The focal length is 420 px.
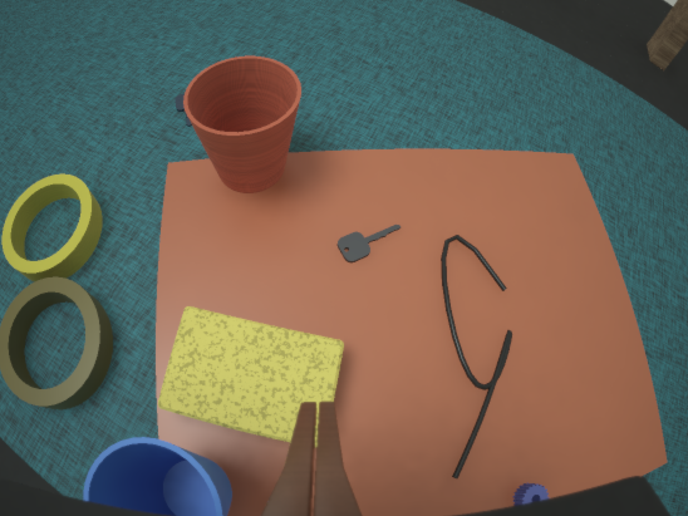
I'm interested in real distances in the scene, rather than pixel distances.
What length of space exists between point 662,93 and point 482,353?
2538mm

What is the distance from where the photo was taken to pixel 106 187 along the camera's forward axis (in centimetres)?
34.0

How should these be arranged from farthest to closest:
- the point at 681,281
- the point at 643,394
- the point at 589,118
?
the point at 589,118
the point at 681,281
the point at 643,394

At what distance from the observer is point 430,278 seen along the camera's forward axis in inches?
13.06

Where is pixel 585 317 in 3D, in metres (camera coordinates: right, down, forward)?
(0.217, 0.053, 0.331)

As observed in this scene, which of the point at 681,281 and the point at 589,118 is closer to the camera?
the point at 681,281

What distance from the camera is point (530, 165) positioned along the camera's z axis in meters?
0.398

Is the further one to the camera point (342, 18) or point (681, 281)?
point (342, 18)

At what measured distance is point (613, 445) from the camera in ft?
0.924

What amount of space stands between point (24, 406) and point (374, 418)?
0.279 m

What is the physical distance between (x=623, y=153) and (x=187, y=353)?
0.522m

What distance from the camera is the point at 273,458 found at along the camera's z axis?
26.2cm

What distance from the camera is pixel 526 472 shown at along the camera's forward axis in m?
0.270

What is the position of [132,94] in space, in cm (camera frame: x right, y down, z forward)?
(-23.0, -17.7, 39.1)

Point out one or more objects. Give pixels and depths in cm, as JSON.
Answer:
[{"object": "sponge", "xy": [247, 373], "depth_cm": 25.9}, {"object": "gear", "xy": [530, 494], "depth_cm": 24.9}, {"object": "cup", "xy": [158, 480], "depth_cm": 23.5}, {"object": "key", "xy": [360, 244], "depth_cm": 33.5}]

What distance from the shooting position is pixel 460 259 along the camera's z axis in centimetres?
34.2

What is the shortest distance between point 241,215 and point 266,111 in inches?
3.64

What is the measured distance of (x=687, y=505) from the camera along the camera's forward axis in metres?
0.256
